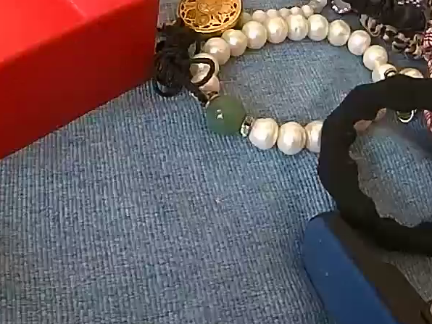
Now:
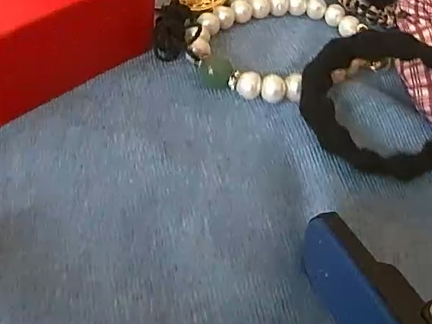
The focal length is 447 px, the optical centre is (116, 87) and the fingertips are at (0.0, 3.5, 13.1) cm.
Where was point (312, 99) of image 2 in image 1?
[333, 157]
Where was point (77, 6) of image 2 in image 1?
[74, 34]
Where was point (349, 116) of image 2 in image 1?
[372, 173]
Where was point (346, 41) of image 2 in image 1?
[373, 88]
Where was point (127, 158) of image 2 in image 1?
[125, 217]
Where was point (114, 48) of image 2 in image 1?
[112, 77]
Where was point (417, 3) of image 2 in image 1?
out of view
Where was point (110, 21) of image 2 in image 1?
[108, 48]
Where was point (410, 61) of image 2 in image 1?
out of view
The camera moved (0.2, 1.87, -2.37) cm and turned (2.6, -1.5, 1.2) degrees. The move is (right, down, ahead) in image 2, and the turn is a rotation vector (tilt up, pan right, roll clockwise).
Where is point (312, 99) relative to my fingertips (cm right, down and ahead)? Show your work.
Match in image 1: (333, 157)
Lens distortion: significant, but it mostly cancels in the depth
With the camera's turn undone = (333, 157) rotated by (-2.6, 1.5, -1.2) degrees = (351, 174)
Parallax in y = 174 - 99 = 75 px
Pixels from centre = 174 - 87 = 87 px
Depth = (focal length · move down - pixels from centre · move ahead) / parallax = (447 · 1.87 - 87 · (-2.37)) / 75 = (835.89 - (-206.19)) / 75 = 1042.08 / 75 = 13.9 cm
Right of the camera ≈ 6.6 cm
Down from the camera ≈ 0.4 cm
Offset = (right, down, depth) - fingertips = (6.6, 0.4, 13.9) - (0.0, 3.5, 13.1) = (6.6, -3.1, 0.8) cm
Between the fingers? no
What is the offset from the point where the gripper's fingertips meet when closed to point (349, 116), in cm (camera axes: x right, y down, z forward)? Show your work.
Match in image 1: (372, 173)
Lens distortion: too large to triangulate
Depth by eye ≈ 14.0 cm
Right of the camera ≈ 8.1 cm
Down from the camera ≈ 1.0 cm
Offset = (right, down, depth) - fingertips = (8.1, 1.0, 14.0) - (0.0, 3.5, 13.1) = (8.1, -2.5, 0.9) cm
Between the fingers? no
